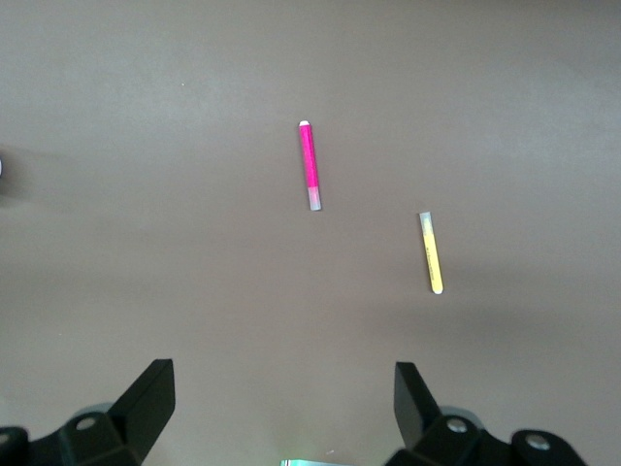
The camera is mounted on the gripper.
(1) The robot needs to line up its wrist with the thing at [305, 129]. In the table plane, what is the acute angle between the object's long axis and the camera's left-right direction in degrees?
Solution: 83 deg
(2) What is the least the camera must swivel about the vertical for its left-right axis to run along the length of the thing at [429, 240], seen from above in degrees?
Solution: 77 deg
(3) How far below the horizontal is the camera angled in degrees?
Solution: 80 deg
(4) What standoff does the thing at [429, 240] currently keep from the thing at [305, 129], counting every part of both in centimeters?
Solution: 15.3 cm
